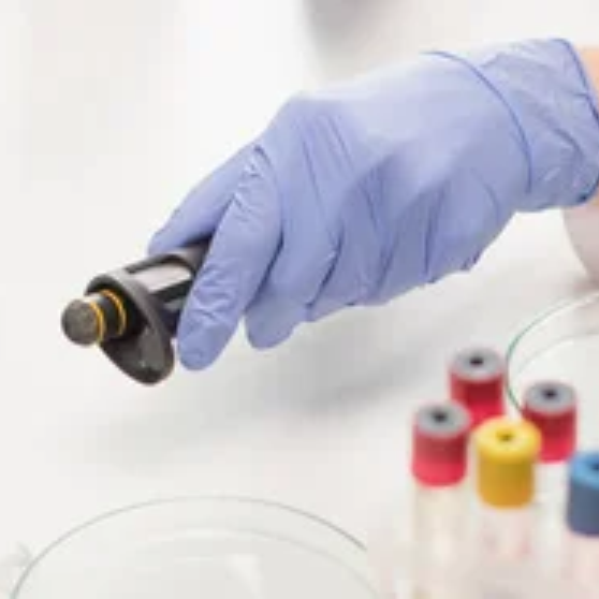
Can I get the width of the red-capped test tube seen at (439, 484)?
Options: 0.046 meters | 0.026 meters | 0.015 meters

0.015 meters

If I'm looking through this camera, how far away is the yellow-capped test tube seen at (507, 484)?
Options: 0.434 meters | 1.572 meters | 0.826 meters | 2.991 meters

0.826 meters

Can you estimate how wide the yellow-capped test tube seen at (507, 484) actually is?
Options: 0.028 meters | 0.016 meters

0.016 meters

How far apart, point to point, are the yellow-capped test tube seen at (507, 484) and the red-capped test tube seen at (439, 484)?
Options: 0.058 meters | 0.029 meters

0.029 meters

